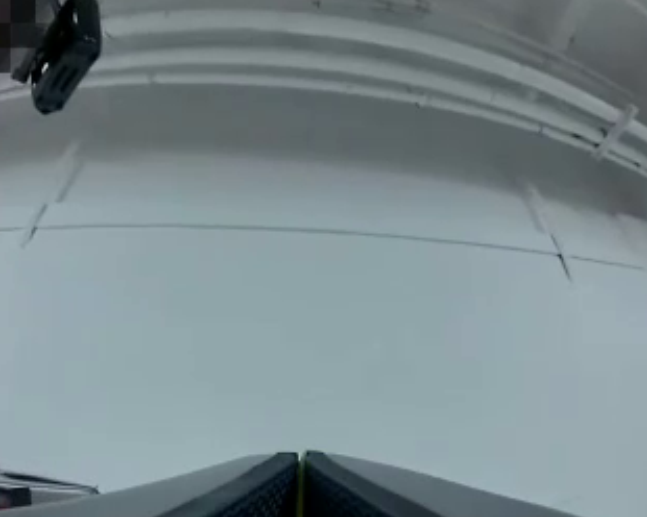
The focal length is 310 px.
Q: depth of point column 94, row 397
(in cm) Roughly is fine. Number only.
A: 75
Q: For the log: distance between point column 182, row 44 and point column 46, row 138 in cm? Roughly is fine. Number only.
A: 103
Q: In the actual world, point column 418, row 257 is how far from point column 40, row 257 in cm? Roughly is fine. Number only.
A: 148
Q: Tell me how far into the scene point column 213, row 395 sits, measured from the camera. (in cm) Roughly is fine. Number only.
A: 82
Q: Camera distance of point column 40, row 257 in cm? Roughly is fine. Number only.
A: 97
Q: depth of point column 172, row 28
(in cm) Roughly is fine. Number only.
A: 101
